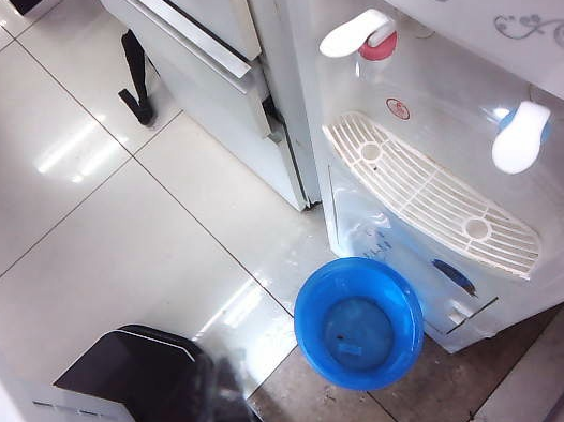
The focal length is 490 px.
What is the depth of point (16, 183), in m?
1.342
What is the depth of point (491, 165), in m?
0.398
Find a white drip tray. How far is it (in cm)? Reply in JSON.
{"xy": [426, 196], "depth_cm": 46.0}
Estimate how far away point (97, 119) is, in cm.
138.3
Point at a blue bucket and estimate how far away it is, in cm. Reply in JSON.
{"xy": [357, 310], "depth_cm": 91.7}
